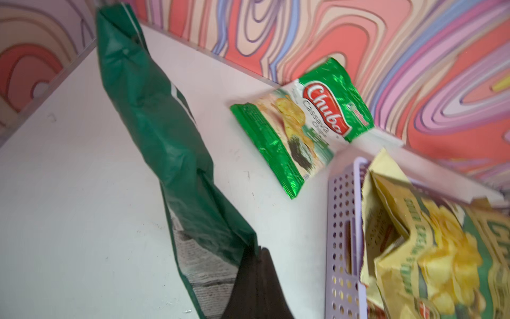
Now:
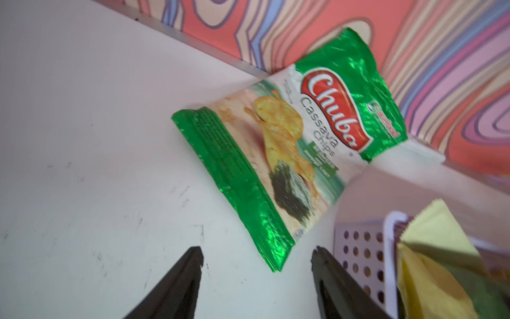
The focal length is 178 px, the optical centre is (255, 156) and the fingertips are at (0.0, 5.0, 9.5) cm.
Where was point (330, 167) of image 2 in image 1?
[324, 143]
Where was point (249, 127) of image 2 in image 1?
[274, 114]
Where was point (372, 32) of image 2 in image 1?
[346, 60]
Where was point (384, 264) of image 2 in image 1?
[354, 185]
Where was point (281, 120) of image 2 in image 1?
[292, 112]
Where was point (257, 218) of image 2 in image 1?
[282, 165]
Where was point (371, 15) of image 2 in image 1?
[344, 50]
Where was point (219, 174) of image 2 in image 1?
[258, 140]
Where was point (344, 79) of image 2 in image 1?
[330, 88]
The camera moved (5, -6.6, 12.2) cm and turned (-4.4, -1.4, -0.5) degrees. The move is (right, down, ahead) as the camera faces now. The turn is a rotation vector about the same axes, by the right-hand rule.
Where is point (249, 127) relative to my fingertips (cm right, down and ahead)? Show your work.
In image 1: (274, 114)
Lens distortion: small
Corrected for the turn = (274, 114) rotated by (4.4, 1.4, 0.5) degrees = (279, 99)
Parallax in x = 279 - 249 = 30 px
Pixels from centre = 279 - 255 = 24 px
Depth = (focal length * move right - pixels from centre * move ahead) / parallax = (178 * 5 - 24 * 12.2) / 30 = (890 - 292.8) / 30 = 597.2 / 30 = 19.9 cm
Right of the camera ~ -0.7 cm
Down from the camera ~ -3.0 cm
From the fingertips = (right, down, depth) - fingertips = (-0.7, -3.0, 19.9) - (0.0, 5.0, 9.5) = (-0.7, -8.0, 10.4) cm
Is that point where the fingertips would close? no
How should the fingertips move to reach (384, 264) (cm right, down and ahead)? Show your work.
In image 1: (354, 185)
Lens distortion: small
Corrected for the turn = (354, 185) rotated by (4.4, 1.4, 0.5) degrees = (359, 172)
Parallax in y = 172 - 264 = -92 px
Pixels from centre = 172 - 156 = 16 px
Depth = (focal length * move down - pixels from centre * move ahead) / parallax = (178 * (-6.6) - 16 * 12.2) / (-92) = (-1174.8 - 195.2) / (-92) = -1370 / (-92) = 14.9 cm
Right of the camera ~ 10.8 cm
Down from the camera ~ 8.5 cm
From the fingertips = (right, down, depth) - fingertips = (10.8, 8.5, 14.9) - (0.0, 5.0, 9.5) = (10.8, 3.5, 5.4) cm
Is that point where the fingertips would close? no
